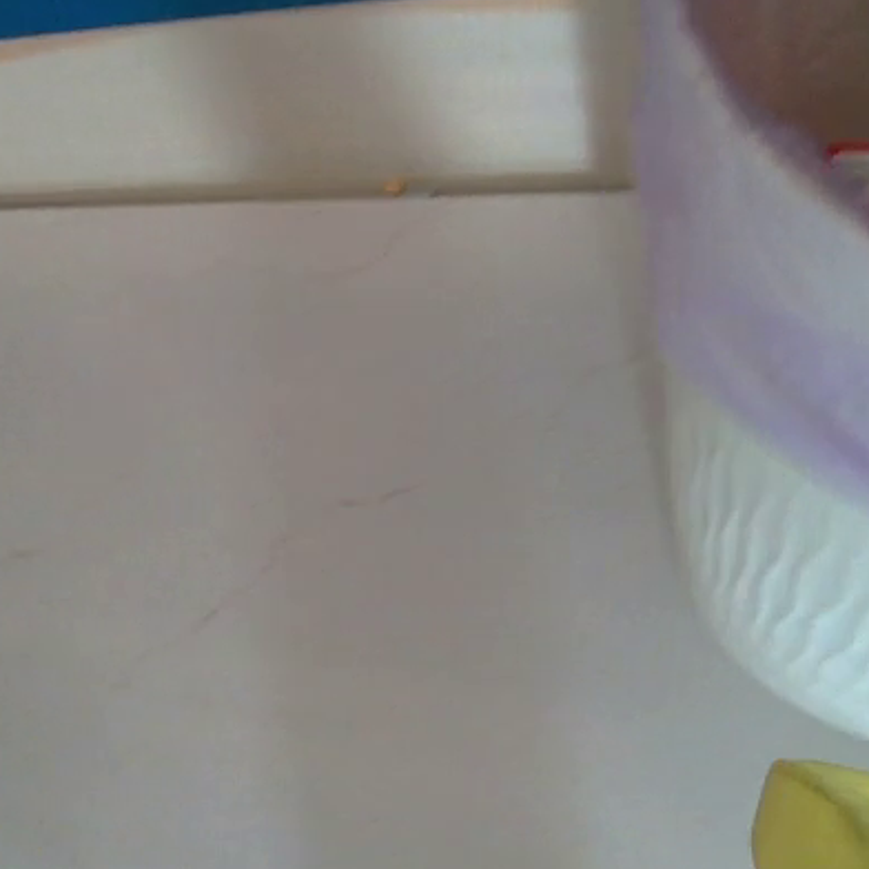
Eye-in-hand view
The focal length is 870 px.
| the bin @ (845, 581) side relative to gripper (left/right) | Right. |
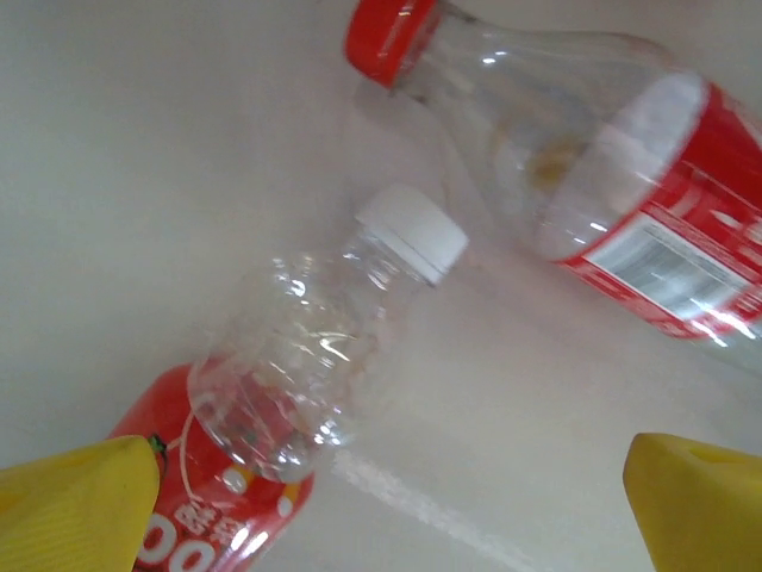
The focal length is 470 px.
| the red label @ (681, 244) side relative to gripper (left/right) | Right. |
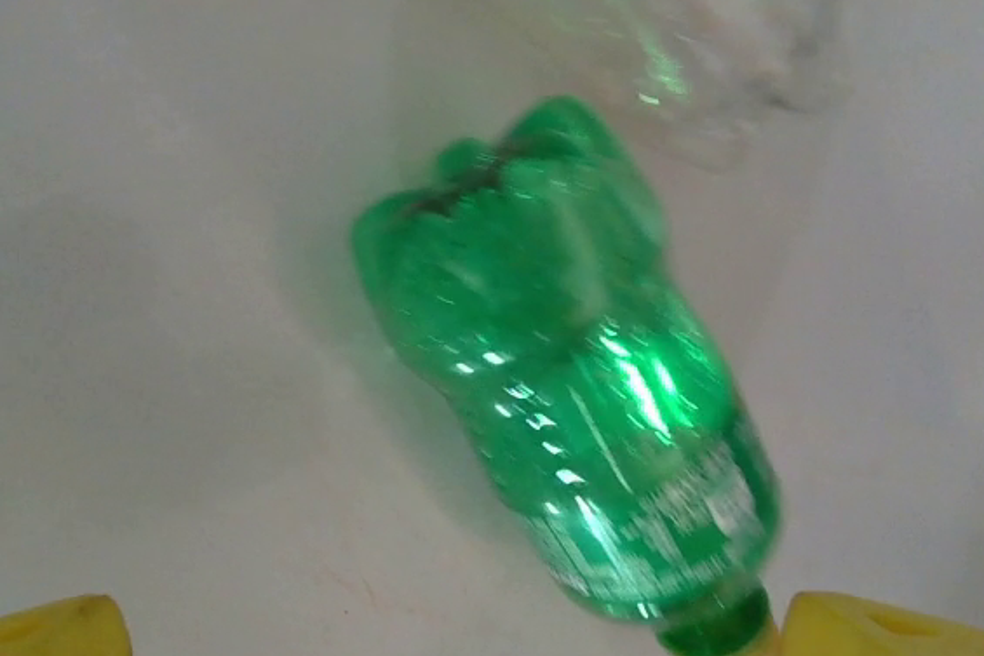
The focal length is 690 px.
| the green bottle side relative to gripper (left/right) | Right. |
